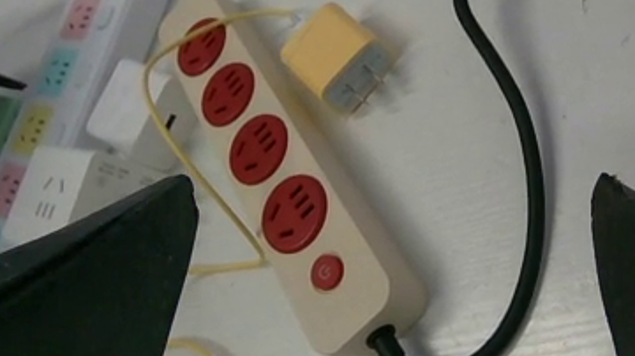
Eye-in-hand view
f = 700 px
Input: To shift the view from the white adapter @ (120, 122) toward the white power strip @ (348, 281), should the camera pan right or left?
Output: Right
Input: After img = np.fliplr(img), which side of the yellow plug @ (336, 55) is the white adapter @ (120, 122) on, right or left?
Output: Right
